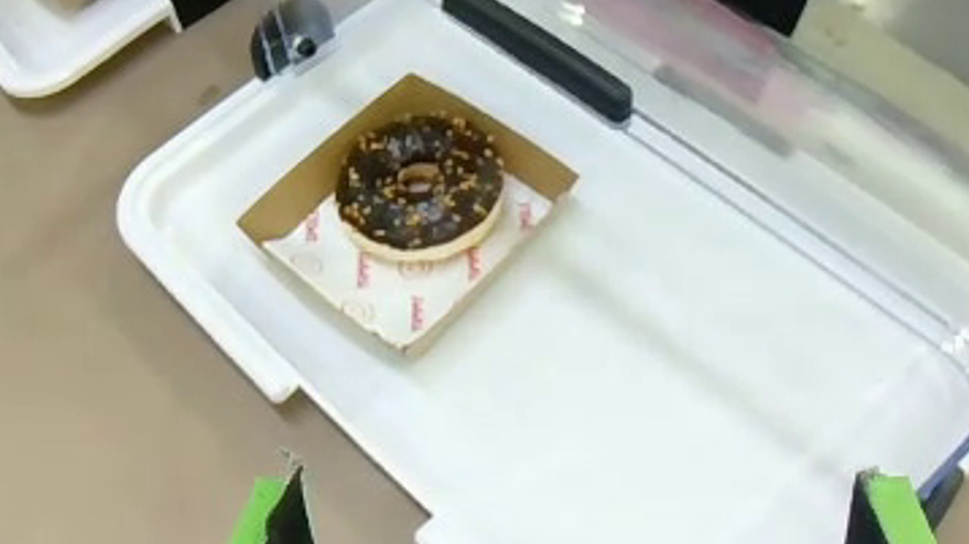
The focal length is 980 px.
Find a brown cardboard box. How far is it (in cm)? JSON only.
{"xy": [290, 204], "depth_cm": 53.5}
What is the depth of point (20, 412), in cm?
48.3
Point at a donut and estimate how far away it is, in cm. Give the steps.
Pixel: (423, 177)
Edge pixels: (336, 188), (502, 188)
Apparent size = 502 − 336 = 166 px
Real size ≈ 9.2 cm
Depth = focal length × real size / apparent size = 980 × 9.2 / 166 = 54.3 cm
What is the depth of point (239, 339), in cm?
48.4
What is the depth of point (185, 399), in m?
0.492
